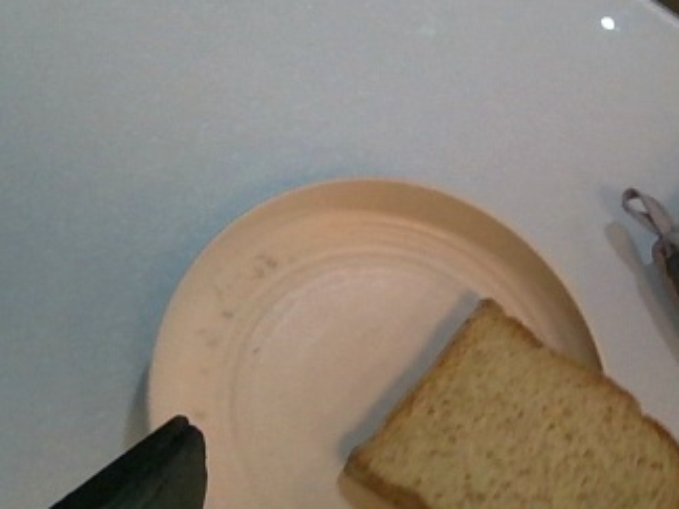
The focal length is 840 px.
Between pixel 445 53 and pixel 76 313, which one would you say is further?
pixel 445 53

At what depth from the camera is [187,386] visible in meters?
0.380

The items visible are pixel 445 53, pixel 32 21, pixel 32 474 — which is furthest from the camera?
pixel 445 53

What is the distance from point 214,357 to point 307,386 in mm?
45

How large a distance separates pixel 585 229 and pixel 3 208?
0.313 meters

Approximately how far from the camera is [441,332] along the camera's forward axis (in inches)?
17.06

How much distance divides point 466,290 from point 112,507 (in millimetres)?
376

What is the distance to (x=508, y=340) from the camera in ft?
1.335

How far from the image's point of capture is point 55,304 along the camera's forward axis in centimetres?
39.7

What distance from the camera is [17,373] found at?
0.378 metres

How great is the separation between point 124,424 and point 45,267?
0.084m

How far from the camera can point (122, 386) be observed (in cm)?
38.3

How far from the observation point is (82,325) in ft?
1.294

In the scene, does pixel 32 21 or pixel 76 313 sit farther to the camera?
pixel 32 21

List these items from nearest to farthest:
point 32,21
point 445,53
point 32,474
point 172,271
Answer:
point 32,474 < point 172,271 < point 32,21 < point 445,53

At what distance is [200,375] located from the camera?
386mm

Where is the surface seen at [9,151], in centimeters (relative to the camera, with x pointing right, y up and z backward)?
(-15.6, 4.9, -43.0)

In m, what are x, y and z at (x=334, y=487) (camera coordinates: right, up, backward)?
(-0.002, -0.105, -0.379)

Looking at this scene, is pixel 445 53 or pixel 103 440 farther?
pixel 445 53

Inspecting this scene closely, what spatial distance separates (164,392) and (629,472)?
21.0 cm

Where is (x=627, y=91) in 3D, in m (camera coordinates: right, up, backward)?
(0.200, 0.114, -0.563)

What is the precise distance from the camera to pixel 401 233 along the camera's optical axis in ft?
1.470

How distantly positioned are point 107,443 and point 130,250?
0.310 ft
